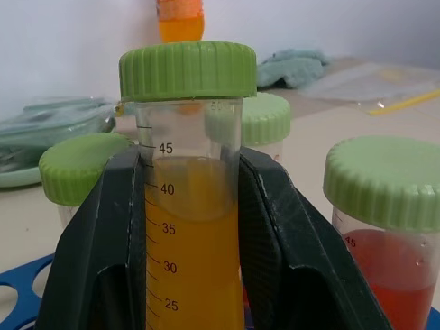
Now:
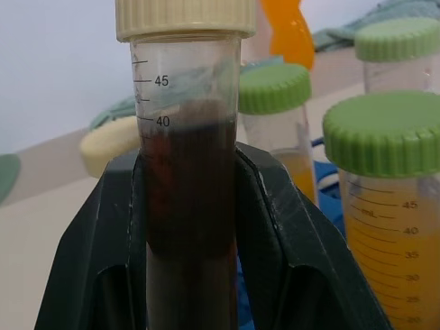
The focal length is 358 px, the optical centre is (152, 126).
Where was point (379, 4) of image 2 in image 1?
[274, 55]
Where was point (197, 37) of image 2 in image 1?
moved
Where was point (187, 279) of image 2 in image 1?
moved
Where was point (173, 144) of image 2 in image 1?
moved
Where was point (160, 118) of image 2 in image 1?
moved
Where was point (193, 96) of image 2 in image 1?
moved
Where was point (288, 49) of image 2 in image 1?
hidden
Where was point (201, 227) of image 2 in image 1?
moved
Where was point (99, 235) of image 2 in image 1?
on the gripper
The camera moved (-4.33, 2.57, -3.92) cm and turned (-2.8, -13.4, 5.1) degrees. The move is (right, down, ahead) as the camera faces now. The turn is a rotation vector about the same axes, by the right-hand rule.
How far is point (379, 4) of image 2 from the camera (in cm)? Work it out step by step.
Match in image 1: (274, 55)
Lens distortion: small
Corrected for the turn = (274, 55) rotated by (2.8, 13.4, -5.1) degrees = (371, 11)
Shift in x = 371 − 379 = -8 px, too small to triangulate
Estimated depth ≈ 58.7 cm
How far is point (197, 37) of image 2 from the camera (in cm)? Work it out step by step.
Match in image 1: it moved, so can't triangulate
Estimated depth ≈ 7.4 cm
